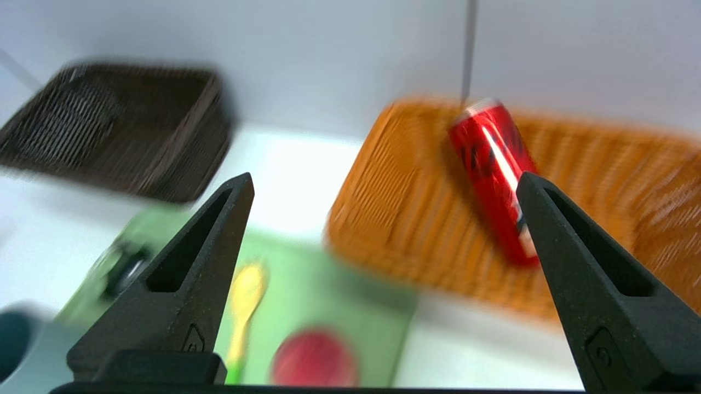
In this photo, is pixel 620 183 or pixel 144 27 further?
pixel 144 27

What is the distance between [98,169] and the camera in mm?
554

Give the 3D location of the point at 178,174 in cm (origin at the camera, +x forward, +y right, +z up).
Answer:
(42.9, -21.1, 3.3)

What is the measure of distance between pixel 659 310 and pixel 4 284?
0.633 metres

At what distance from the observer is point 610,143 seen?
321 mm

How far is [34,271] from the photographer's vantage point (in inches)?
17.84

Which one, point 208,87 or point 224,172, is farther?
point 224,172

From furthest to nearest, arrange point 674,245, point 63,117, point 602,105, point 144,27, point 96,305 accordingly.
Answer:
1. point 63,117
2. point 144,27
3. point 96,305
4. point 602,105
5. point 674,245

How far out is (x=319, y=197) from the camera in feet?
1.485

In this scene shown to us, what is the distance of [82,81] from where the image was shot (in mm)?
563

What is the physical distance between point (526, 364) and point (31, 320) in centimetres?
41.4

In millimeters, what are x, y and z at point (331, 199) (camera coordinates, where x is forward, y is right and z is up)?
(447, -28, 3)

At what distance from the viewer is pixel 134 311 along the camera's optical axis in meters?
0.073

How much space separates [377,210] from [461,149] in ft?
0.341

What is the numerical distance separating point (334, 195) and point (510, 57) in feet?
0.799

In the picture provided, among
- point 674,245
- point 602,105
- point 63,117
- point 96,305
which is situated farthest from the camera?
point 63,117

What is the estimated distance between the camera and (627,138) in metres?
0.313

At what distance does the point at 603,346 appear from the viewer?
0.261ft

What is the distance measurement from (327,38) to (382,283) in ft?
0.854

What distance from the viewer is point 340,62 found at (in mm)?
388

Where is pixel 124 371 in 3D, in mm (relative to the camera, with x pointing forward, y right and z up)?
(61, -39, -29)

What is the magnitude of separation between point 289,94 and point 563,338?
40.6cm

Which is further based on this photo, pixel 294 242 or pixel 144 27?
pixel 144 27
